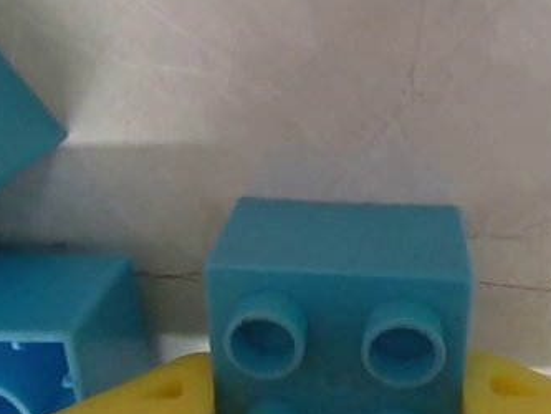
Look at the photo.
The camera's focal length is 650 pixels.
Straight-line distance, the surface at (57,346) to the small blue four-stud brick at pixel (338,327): 4 cm.
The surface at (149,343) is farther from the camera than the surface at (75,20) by 2 cm.
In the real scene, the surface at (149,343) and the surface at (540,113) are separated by 7 cm, point to point.
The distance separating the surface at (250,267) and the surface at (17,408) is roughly 4 cm.
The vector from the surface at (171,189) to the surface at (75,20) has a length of 3 cm.
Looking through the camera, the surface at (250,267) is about 8 cm away.
